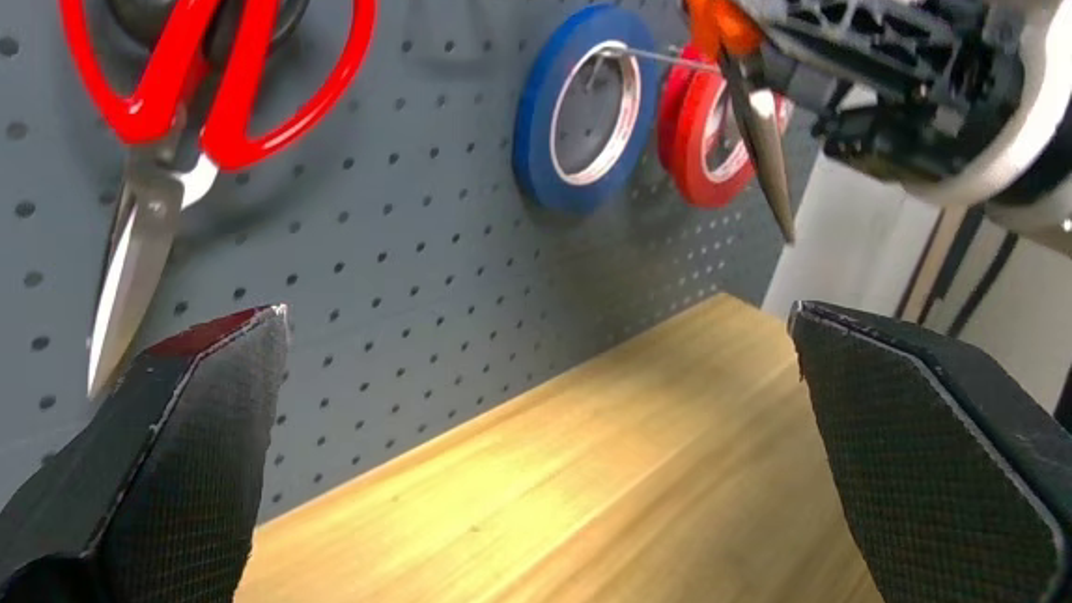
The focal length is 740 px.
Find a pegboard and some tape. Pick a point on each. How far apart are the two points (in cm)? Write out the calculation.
Pegboard: at (443, 295), depth ~ 40.1 cm
Tape: at (592, 30), depth ~ 37.0 cm
Offset in the image plane ~ 15.5 cm
Depth offset = 40.1 - 37.0 = 3.1 cm
Total distance = sqrt(offset in the image plane**2 + depth offset**2) = sqrt(15.5**2 + 3.1**2) = 15.8 cm
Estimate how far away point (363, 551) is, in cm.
36.5
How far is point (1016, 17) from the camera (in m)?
0.23
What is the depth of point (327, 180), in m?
0.31
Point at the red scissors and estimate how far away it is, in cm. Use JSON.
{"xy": [219, 15], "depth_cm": 20.8}
